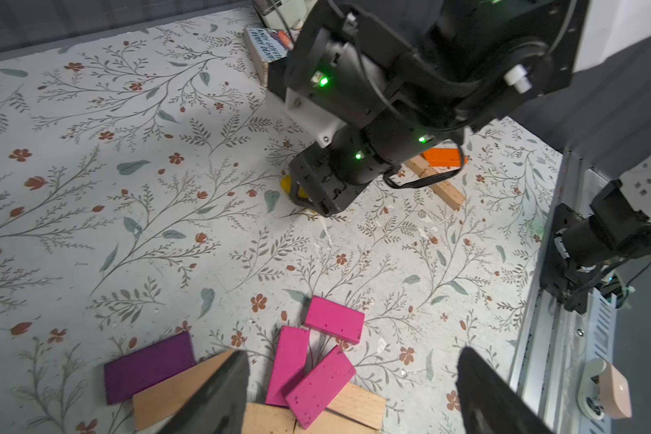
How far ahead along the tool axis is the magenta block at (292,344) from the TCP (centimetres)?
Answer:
Around 11.6 centimetres to go.
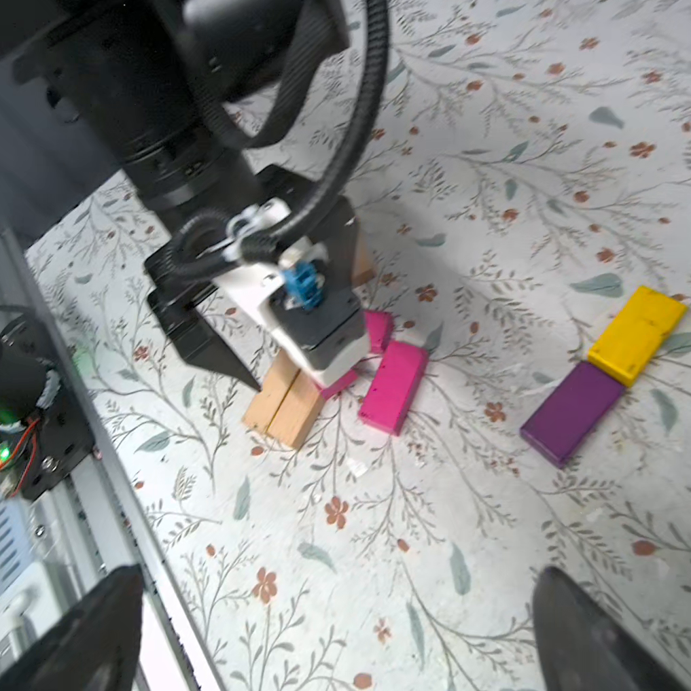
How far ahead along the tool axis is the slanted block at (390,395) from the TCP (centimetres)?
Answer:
Around 20.6 centimetres to go.
